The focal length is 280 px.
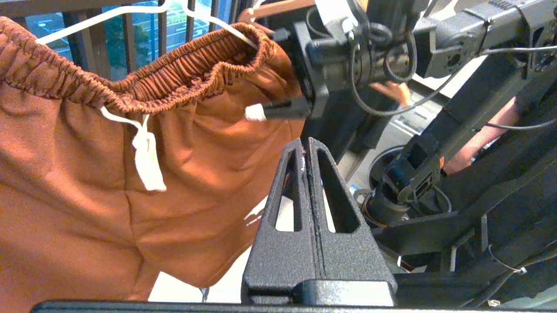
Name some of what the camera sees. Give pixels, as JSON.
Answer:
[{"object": "shorts", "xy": [87, 208]}]

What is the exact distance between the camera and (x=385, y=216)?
0.64 meters

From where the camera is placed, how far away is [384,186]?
0.62 metres
